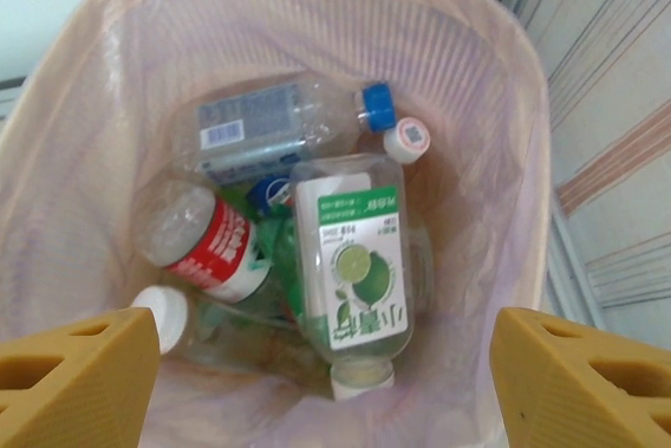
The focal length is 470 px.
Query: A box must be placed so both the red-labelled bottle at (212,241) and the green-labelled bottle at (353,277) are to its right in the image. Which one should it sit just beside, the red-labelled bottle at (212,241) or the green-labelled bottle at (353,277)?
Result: The red-labelled bottle
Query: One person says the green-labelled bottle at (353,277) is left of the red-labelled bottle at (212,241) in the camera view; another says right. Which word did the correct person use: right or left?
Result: Right
